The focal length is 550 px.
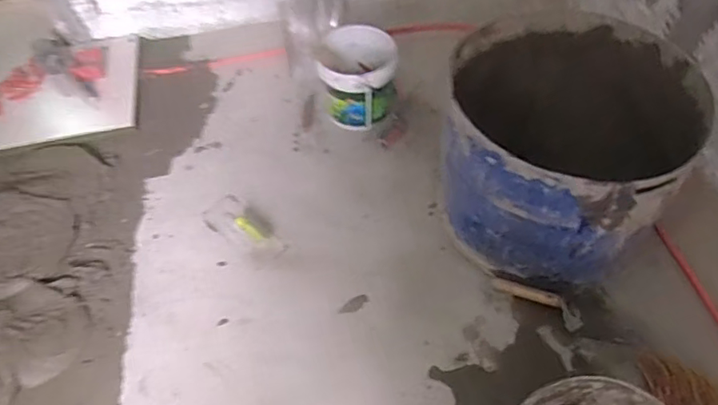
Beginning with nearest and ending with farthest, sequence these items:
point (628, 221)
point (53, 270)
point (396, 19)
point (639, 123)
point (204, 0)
point (628, 221) < point (639, 123) < point (53, 270) < point (204, 0) < point (396, 19)

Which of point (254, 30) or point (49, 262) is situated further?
point (254, 30)

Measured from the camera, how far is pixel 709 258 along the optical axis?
1488 mm

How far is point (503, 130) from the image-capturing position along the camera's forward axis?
149.2 cm

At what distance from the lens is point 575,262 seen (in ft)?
4.189

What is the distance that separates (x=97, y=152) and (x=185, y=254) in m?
0.473

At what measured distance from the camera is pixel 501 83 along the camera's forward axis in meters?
1.442

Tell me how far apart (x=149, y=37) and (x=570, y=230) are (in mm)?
1539

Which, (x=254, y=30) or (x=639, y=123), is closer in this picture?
(x=639, y=123)

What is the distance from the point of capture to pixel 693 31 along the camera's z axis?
1.419 m

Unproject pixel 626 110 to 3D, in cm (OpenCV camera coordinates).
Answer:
(63.8, -21.8, 131.1)

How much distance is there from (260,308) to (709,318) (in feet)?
3.626

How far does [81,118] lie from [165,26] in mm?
440

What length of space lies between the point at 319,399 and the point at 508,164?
0.673 meters

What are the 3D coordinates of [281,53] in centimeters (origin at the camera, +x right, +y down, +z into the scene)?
(-26.1, -50.4, 186.0)

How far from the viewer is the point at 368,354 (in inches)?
51.65

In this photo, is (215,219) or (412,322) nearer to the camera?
(412,322)

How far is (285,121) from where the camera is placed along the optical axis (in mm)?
1746

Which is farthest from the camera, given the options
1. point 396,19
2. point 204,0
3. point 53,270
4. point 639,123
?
point 396,19

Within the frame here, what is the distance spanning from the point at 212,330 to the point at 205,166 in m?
0.532

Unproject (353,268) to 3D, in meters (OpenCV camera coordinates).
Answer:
(-0.016, 0.174, 1.450)

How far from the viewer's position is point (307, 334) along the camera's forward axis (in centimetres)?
135.7

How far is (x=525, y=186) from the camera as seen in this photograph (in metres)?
1.103
